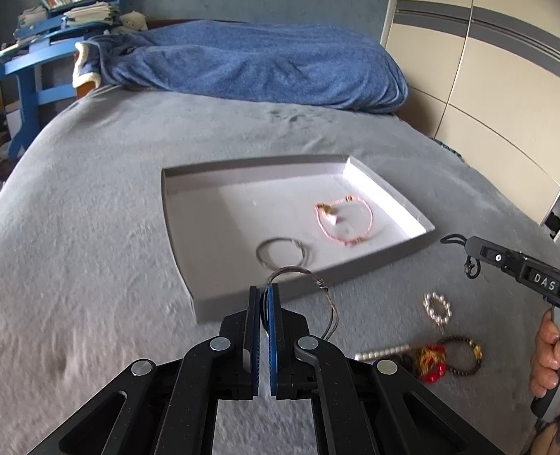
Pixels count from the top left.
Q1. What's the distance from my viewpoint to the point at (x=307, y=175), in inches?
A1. 15.0 inches

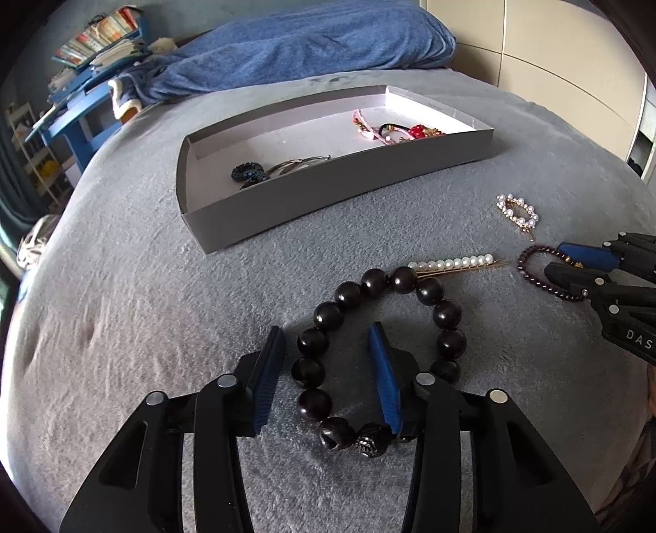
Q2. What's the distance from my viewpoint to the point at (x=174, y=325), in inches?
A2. 4.9 inches

